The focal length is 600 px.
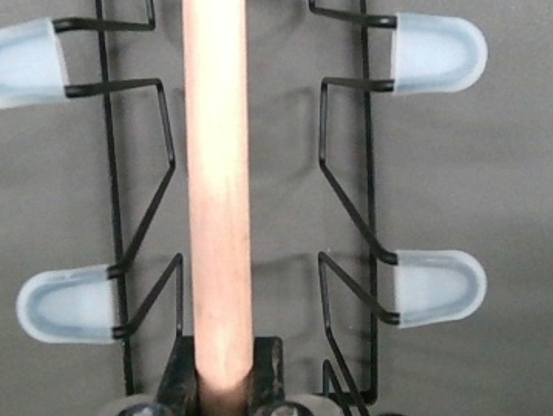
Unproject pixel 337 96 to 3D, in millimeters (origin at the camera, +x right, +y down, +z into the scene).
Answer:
(31, -57, 305)

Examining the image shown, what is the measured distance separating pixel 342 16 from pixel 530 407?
0.775 feet

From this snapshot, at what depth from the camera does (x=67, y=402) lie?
33.1 cm

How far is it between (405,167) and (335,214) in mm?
44

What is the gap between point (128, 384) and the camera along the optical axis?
12.89 inches

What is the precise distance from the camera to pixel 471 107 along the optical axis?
0.309m

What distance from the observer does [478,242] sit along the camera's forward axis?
32.1cm

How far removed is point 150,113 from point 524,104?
7.64 inches

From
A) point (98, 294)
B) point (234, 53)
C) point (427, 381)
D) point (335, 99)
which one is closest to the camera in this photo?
point (234, 53)

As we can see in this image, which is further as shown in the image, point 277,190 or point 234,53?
point 277,190

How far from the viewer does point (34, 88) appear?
0.142 metres

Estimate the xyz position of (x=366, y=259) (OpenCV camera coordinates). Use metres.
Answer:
(0.048, 0.026, 0.320)

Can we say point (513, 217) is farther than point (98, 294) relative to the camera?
Yes

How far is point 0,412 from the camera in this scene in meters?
0.330

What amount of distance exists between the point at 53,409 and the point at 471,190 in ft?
0.837

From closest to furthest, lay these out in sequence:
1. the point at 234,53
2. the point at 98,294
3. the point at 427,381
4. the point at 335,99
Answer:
the point at 234,53 < the point at 98,294 < the point at 335,99 < the point at 427,381

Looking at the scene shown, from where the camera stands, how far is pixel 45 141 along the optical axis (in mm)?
305

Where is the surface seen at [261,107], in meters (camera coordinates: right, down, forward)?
(-0.008, -0.052, 0.305)

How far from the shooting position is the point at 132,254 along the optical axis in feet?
1.016

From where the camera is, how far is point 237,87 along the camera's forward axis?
0.127 m

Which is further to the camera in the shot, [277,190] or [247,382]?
[277,190]

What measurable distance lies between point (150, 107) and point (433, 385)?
0.702ft
